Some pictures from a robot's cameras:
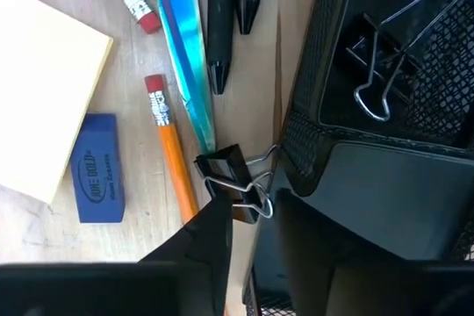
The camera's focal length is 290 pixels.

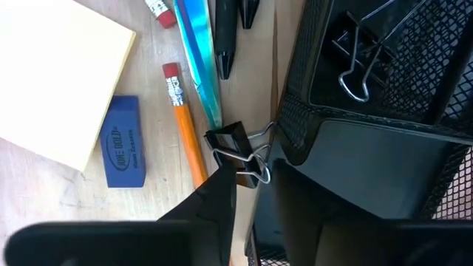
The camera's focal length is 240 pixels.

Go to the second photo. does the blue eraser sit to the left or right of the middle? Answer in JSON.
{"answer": "left"}
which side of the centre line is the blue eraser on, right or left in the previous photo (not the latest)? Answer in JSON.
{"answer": "left"}
